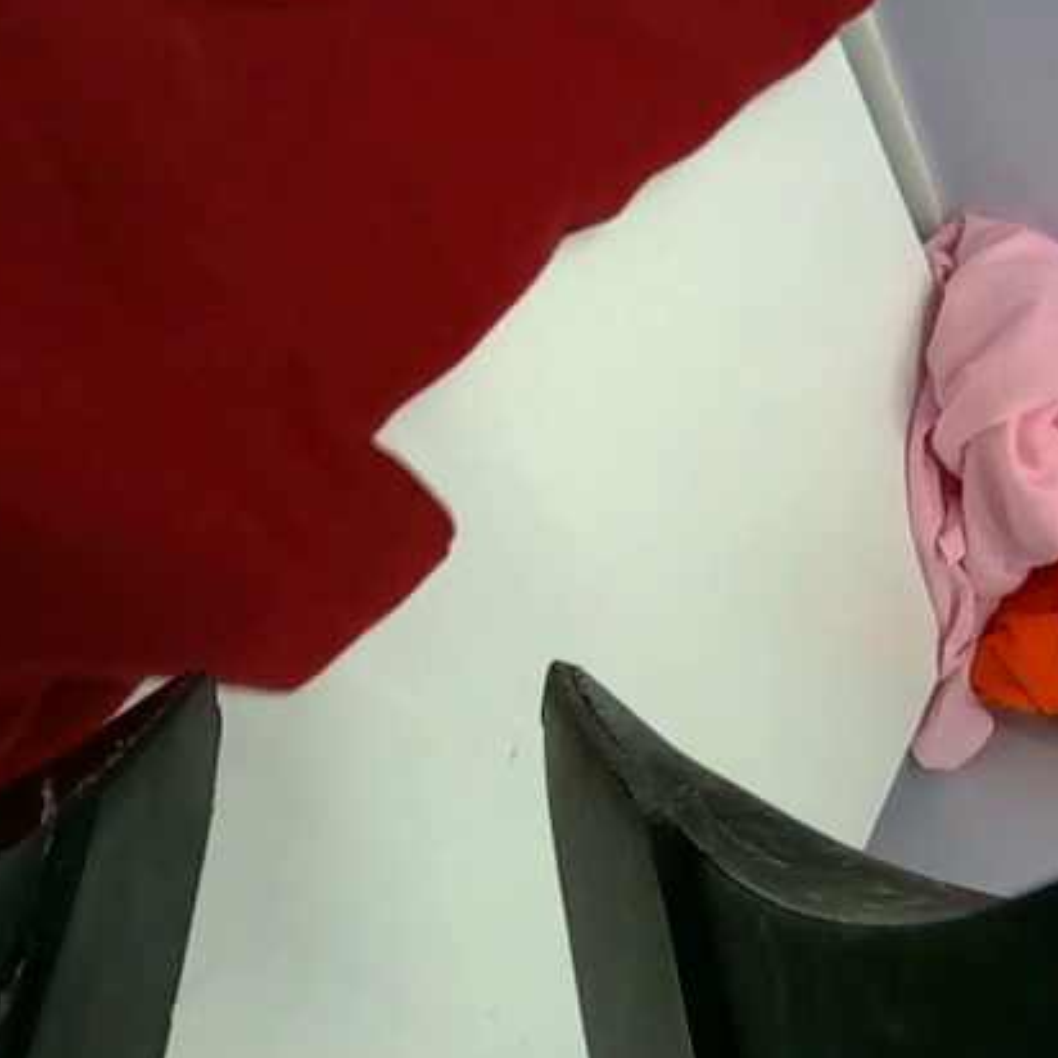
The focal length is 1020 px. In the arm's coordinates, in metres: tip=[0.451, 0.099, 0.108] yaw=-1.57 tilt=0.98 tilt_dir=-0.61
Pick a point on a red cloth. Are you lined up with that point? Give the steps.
Red cloth: pixel (32, 263)
Where the gripper would land if lowered vertically: (185, 633)
Gap right in the picture ≈ -0.025 m
Gap up in the picture ≈ 0.068 m
Picture right, in the arm's axes = (cos(yaw), sin(yaw)) = (cos(-1.57), sin(-1.57)) = (0.001, -1.000)
Picture up, in the arm's axes = (-sin(yaw), cos(yaw)) = (1.000, 0.001)
Move = gap right × picture right + gap up × picture up = -0.025 × (0.001, -1.000) + 0.068 × (1.000, 0.001) = (0.068, 0.025) m
Goal = tip + move = (0.451, 0.099) + (0.068, 0.025) = (0.519, 0.124) m
Length of the move = √(0.068² + 0.025²) = 0.072 m
Lined up (within 0.02 m)? 0.072 ≥ 0.02, so no
